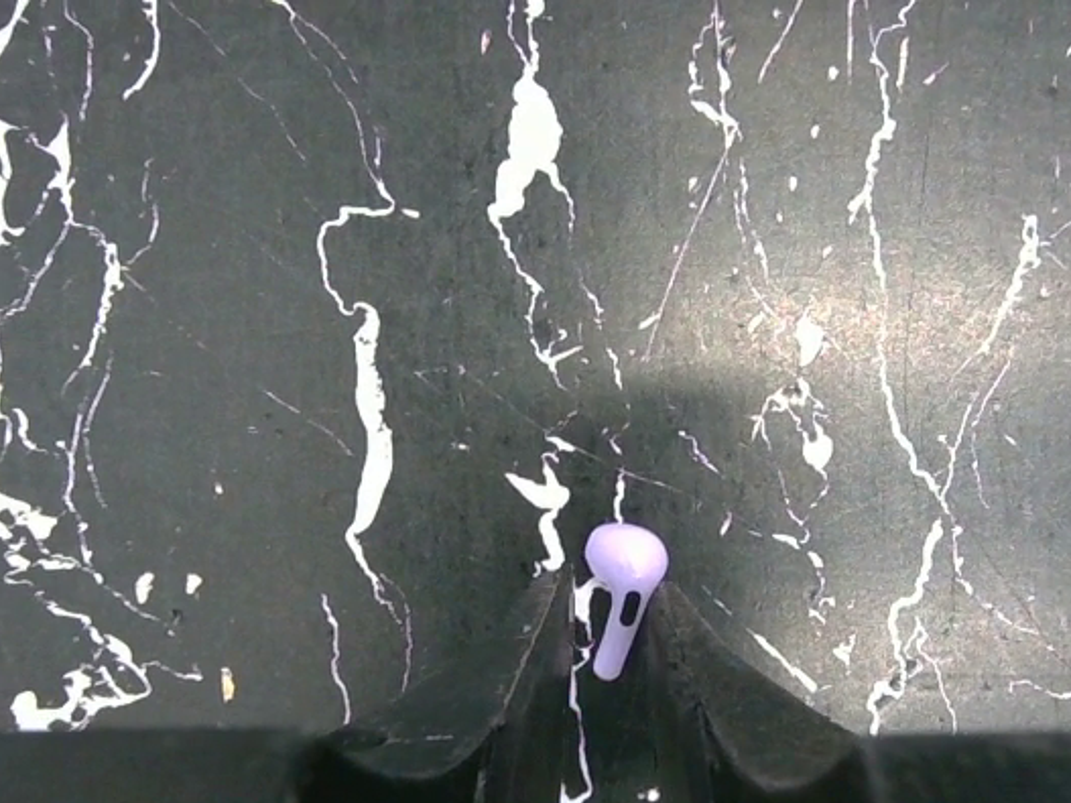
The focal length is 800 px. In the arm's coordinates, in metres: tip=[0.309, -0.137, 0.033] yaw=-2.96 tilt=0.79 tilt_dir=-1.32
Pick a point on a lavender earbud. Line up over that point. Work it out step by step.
Lavender earbud: pixel (622, 576)
Where the gripper would land: (611, 584)
Offset right in the image ≈ 0.002 m
Offset up in the image ≈ 0.002 m
Image right, in the arm's axes = (cos(yaw), sin(yaw)) = (cos(-2.96), sin(-2.96)) = (-0.984, -0.181)
Image up, in the arm's axes = (-sin(yaw), cos(yaw)) = (0.181, -0.984)
Move = offset right · image right + offset up · image up = 0.002 · (-0.984, -0.181) + 0.002 · (0.181, -0.984) = (-0.002, -0.002) m
Target = tip + move = (0.309, -0.137) + (-0.002, -0.002) = (0.307, -0.139) m
Length of the move = √((-0.002)² + (-0.002)²) = 0.003 m
Lined up already (within 0.02 m)? 0.003 < 0.02, so yes
